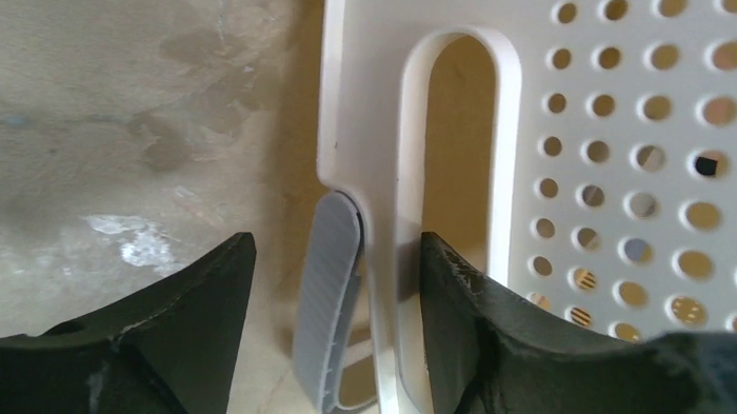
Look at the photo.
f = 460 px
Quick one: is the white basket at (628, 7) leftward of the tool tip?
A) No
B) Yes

A)

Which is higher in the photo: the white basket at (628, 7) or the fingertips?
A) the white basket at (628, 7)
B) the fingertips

A)

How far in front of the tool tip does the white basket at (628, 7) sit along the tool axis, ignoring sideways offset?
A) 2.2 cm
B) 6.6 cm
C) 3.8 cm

C)

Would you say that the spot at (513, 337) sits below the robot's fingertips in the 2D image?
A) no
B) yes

B)

